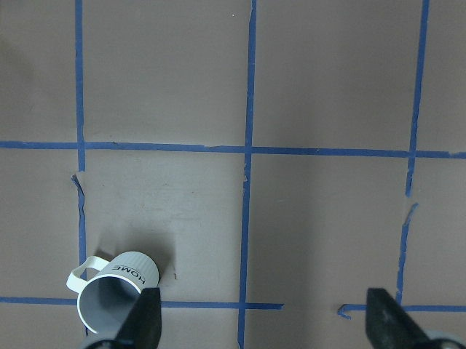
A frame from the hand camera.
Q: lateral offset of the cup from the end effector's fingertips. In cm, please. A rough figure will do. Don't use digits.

left: nineteen centimetres

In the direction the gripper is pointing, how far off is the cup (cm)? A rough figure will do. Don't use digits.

thirty centimetres

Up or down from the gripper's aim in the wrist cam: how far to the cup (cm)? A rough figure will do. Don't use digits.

down: fifteen centimetres

